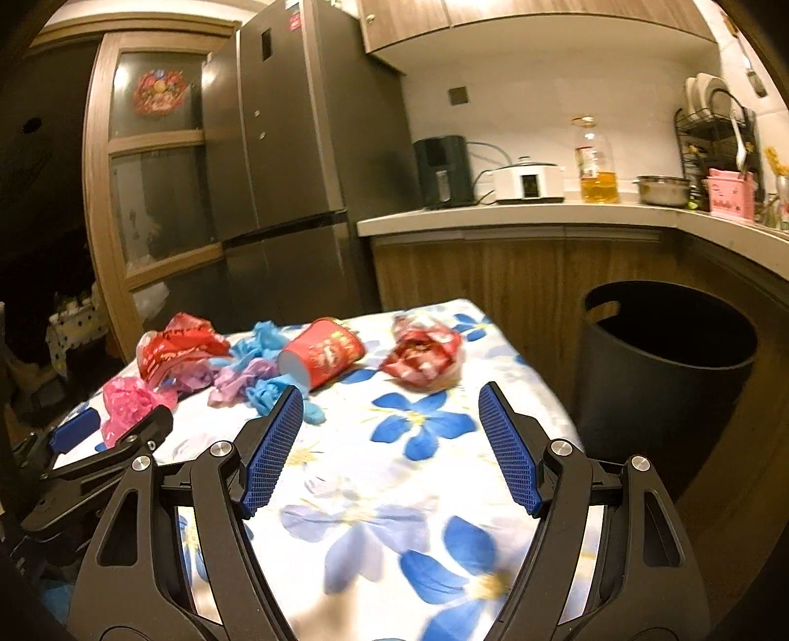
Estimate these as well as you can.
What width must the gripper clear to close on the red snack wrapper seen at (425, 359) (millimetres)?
74
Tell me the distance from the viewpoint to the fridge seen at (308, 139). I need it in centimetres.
79.1
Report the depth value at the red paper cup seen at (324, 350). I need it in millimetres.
319
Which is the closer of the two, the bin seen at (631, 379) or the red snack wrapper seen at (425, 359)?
bin
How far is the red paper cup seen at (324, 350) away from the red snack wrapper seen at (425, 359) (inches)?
4.3
